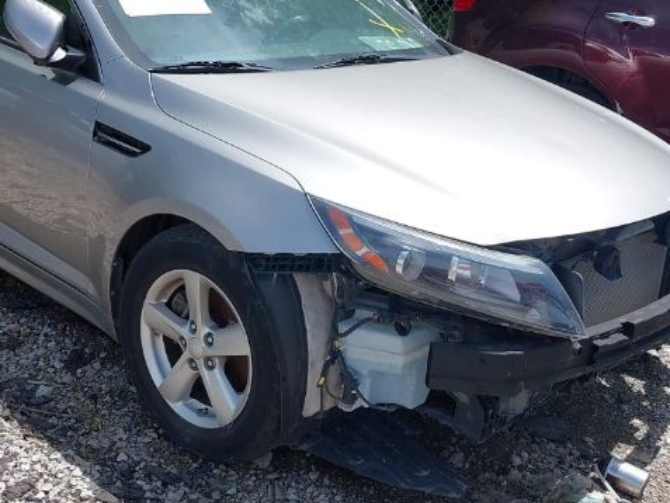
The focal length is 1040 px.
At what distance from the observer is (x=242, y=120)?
10.4 feet

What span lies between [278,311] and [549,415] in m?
1.29

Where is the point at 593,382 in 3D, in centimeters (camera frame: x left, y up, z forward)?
(-99, -50, 403)

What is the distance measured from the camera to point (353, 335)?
118 inches

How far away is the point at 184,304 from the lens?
3.31 metres

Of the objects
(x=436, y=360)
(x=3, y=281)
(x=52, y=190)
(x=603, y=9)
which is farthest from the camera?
(x=603, y=9)

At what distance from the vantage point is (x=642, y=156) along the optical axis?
3606 mm

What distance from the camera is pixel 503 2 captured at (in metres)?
5.83

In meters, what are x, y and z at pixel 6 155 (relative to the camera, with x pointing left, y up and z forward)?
(1.22, 0.36, 3.83)

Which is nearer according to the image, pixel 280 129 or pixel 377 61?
pixel 280 129

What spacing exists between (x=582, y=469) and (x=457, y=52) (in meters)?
1.88

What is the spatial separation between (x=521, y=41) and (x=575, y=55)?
1.13ft

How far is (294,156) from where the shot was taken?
9.90ft

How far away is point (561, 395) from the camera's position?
3919 millimetres

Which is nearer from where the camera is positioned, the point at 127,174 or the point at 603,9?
the point at 127,174

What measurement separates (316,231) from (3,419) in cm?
139

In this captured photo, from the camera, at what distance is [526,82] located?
4.18 metres

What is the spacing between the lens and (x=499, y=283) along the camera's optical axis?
284cm

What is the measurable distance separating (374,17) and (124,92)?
1.34 m

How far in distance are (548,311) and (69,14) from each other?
199 cm

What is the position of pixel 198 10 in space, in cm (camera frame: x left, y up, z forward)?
(49, 87, 373)

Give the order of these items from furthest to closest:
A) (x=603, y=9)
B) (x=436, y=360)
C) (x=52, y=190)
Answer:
(x=603, y=9), (x=52, y=190), (x=436, y=360)

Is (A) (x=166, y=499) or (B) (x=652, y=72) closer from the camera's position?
(A) (x=166, y=499)
